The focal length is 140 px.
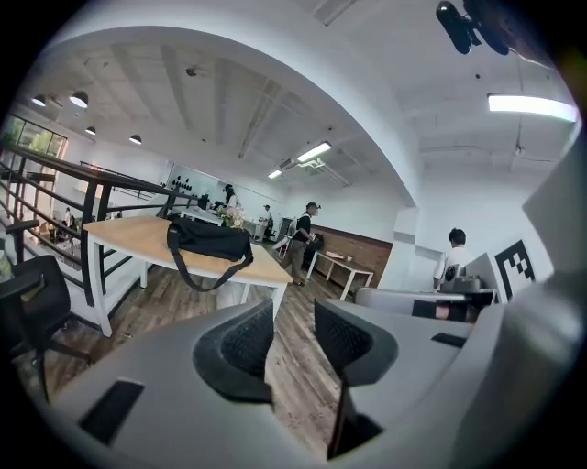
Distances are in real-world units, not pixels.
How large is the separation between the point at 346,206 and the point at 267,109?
3119 mm

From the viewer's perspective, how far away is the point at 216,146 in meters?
4.926

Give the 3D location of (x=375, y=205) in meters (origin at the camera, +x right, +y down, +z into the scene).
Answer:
(1.894, -0.618, 2.906)

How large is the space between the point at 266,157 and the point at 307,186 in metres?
2.042

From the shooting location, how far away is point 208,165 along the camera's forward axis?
5026mm

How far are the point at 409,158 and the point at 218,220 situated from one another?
3.490 metres

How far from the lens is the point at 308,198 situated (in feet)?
16.971

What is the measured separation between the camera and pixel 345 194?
3.757 metres

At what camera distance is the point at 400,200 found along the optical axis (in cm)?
241.2

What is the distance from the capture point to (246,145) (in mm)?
4343

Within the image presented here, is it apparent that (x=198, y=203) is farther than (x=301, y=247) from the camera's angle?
Yes

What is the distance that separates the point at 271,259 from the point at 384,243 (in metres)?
2.538

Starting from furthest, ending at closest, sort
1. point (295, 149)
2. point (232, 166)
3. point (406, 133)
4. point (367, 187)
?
point (232, 166), point (295, 149), point (367, 187), point (406, 133)

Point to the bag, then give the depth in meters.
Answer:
(210,241), 0.706 meters

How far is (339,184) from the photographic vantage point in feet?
12.693

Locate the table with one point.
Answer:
[138,237]

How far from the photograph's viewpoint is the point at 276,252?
4.849m

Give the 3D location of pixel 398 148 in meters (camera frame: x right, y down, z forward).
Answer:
(1.379, -1.102, 1.400)

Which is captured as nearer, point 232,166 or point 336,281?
point 336,281
